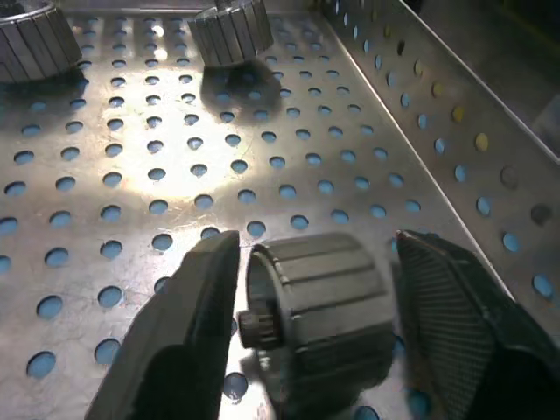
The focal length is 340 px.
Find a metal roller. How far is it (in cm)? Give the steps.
Position in the image: (230, 32)
Edges: (195, 40), (267, 22)
Size in the image = √((267 − 195)² + (40 − 22)²) = 74 px
Actual size ≈ 3.9 cm
Depth = focal length × actual size / size in the image = 340 × 3.9 / 74 = 17.9 cm
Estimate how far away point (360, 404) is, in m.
0.092
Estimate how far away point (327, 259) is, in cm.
8.9
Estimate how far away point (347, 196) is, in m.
0.137
